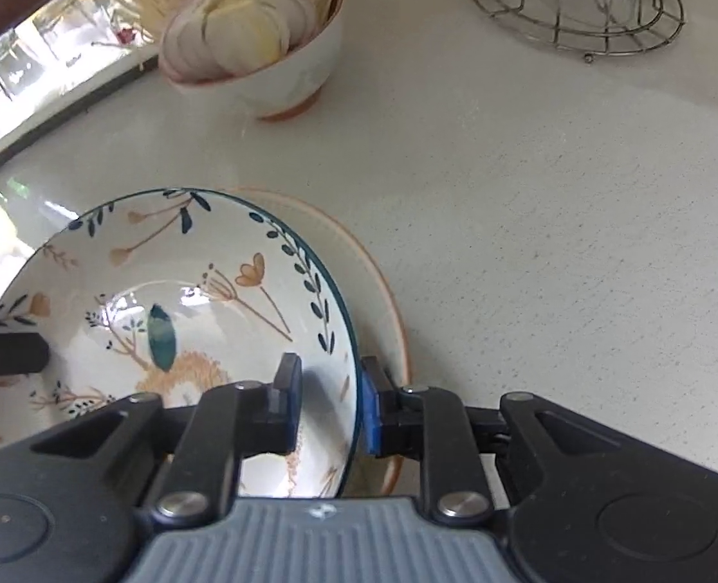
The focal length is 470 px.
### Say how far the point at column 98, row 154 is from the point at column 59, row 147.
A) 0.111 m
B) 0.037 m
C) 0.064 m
C)

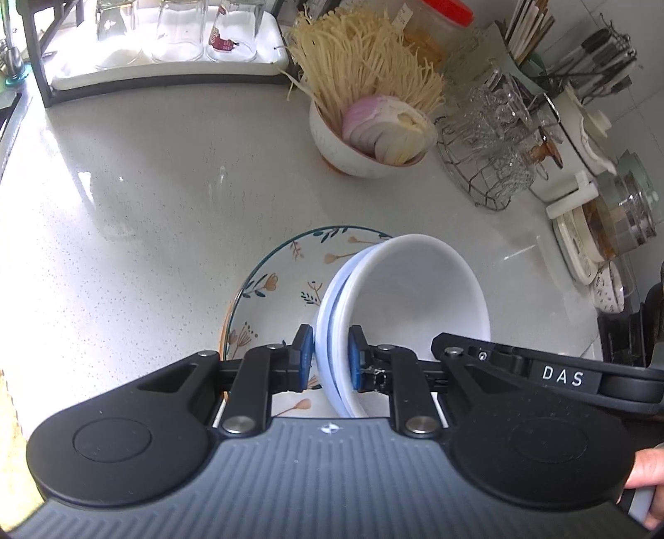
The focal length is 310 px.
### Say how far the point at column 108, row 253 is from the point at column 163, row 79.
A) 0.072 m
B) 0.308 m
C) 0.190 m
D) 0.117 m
C)

